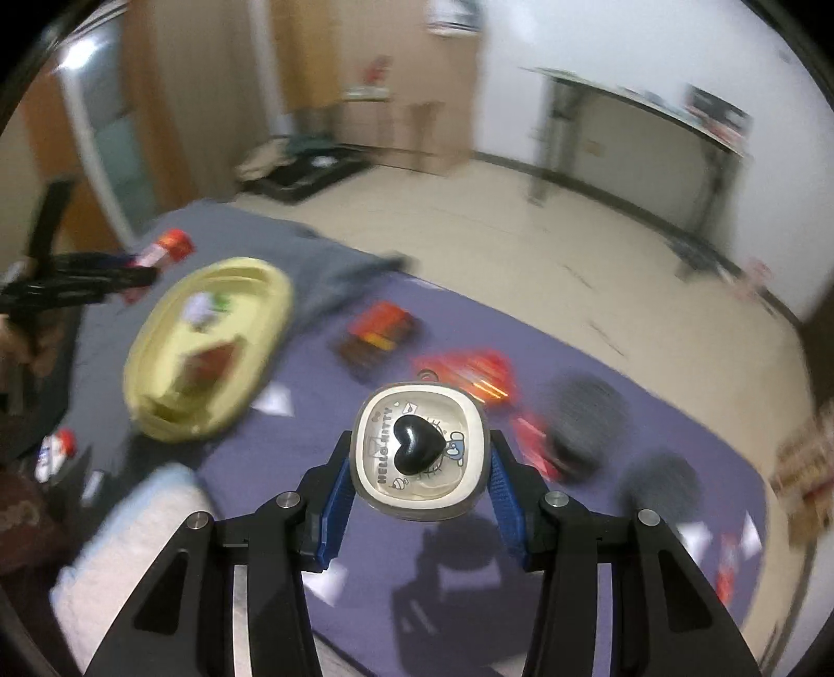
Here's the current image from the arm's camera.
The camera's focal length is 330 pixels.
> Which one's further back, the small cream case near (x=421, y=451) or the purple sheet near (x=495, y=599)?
The purple sheet
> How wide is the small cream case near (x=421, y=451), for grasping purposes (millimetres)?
About 46 millimetres
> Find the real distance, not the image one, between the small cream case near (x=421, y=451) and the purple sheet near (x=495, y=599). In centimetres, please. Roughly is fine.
About 20 centimetres
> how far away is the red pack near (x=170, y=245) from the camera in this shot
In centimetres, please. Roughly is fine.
About 24 centimetres
